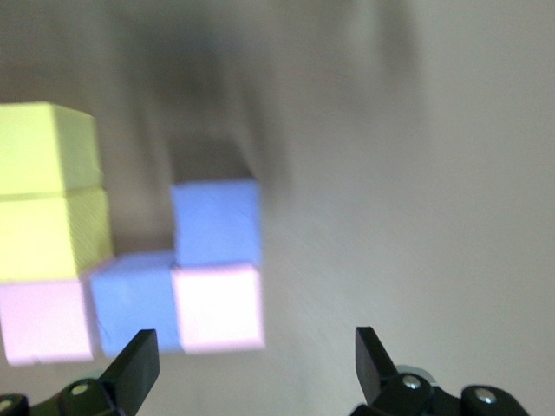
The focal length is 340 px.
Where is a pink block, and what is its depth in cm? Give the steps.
Pixel: (218, 299)
Edge pixels: (177, 311), (261, 306)
Size in the image = √((261 - 177)² + (311 - 306)²) = 84 px
True size ≈ 6.0 cm
Distance = focal length × true size / size in the image = 340 × 6.0 / 84 = 24.3 cm
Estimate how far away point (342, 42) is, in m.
0.283
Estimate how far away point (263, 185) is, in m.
0.297
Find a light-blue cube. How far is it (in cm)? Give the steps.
Pixel: (217, 212)
Edge pixels: (176, 223), (259, 221)
Size in the image = √((259 - 176)² + (223 - 221)²) = 83 px
True size ≈ 5.8 cm
Distance = focal length × true size / size in the image = 340 × 5.8 / 83 = 23.8 cm
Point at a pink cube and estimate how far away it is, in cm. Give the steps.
Pixel: (43, 315)
Edge pixels: (42, 282), (48, 363)
Size in the image = √((48 - 42)² + (363 - 282)²) = 81 px
True size ≈ 5.9 cm
Distance = focal length × true size / size in the image = 340 × 5.9 / 81 = 24.8 cm
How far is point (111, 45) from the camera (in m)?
0.276
